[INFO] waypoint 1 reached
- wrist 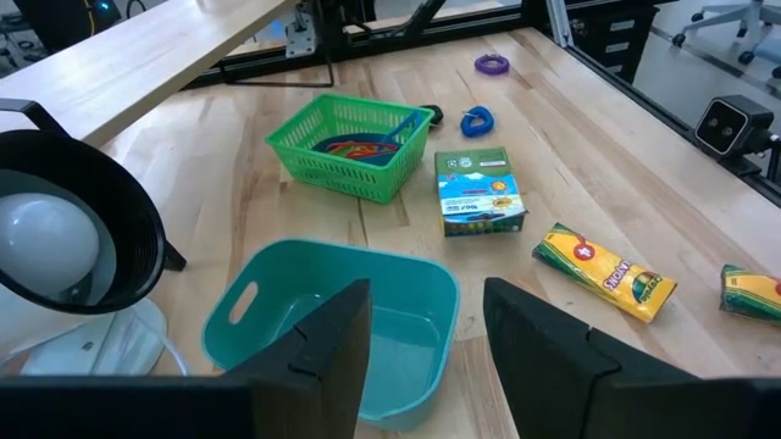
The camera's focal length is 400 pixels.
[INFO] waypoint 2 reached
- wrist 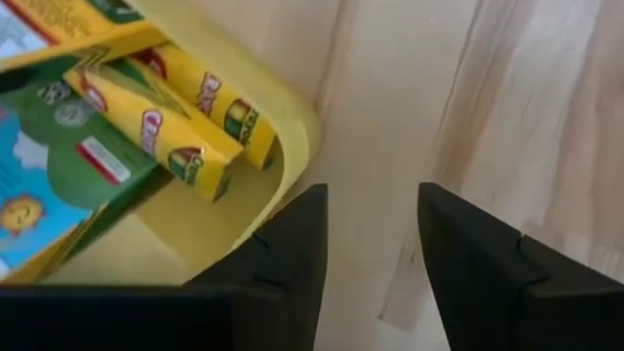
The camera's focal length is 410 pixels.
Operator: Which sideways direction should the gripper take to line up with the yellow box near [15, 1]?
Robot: Left.
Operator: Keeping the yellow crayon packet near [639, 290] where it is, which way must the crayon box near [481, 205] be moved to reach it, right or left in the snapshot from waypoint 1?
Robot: Right.
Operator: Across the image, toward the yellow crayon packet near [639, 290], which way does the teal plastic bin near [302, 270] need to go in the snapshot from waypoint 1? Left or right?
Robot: Right.
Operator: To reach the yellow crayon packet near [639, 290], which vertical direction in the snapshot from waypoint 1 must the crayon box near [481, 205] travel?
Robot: Down.
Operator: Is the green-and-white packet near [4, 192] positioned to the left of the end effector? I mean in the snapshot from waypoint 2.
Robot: Yes.
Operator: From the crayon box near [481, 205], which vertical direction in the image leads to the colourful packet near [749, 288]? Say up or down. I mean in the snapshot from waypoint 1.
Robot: Down.
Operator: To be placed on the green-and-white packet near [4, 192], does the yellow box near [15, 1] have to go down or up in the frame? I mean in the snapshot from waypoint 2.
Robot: Down.
